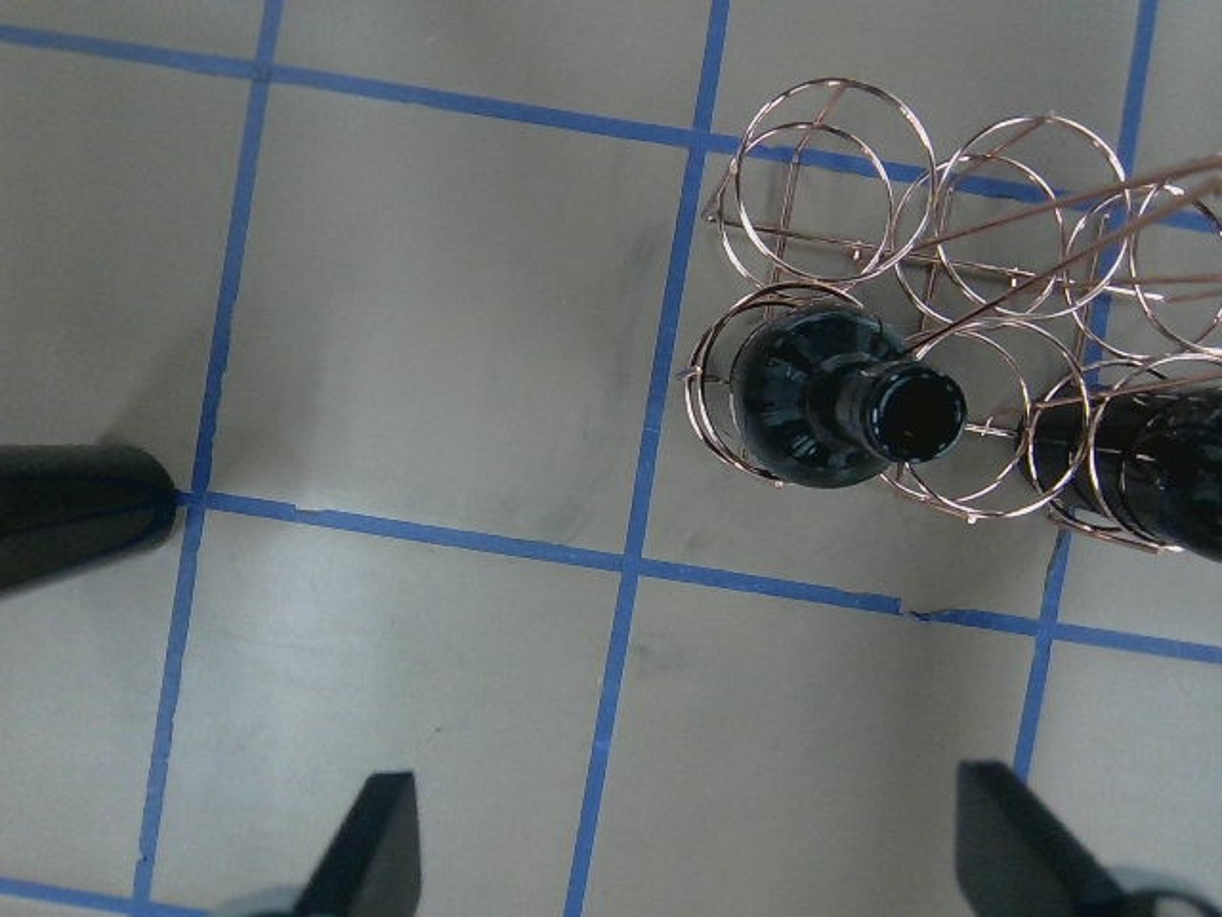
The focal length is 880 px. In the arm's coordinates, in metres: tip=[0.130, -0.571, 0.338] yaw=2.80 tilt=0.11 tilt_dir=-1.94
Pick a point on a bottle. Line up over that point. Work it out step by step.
Bottle: pixel (833, 405)
Where the gripper would land: (637, 572)
Offset right in the image ≈ 0.062 m
Offset up in the image ≈ 0.077 m
Image right, in the arm's axes = (cos(yaw), sin(yaw)) = (cos(2.80), sin(2.80)) = (-0.942, 0.335)
Image up, in the arm's axes = (-sin(yaw), cos(yaw)) = (-0.335, -0.942)
Move = offset right · image right + offset up · image up = 0.062 · (-0.942, 0.335) + 0.077 · (-0.335, -0.942) = (-0.084, -0.052) m
Target = tip + move = (0.130, -0.571) + (-0.084, -0.052) = (0.046, -0.623) m
Length of the move = √((-0.084)² + (-0.052)²) = 0.099 m
Already lined up (within 0.02 m)? 0.099 ≥ 0.02, so no
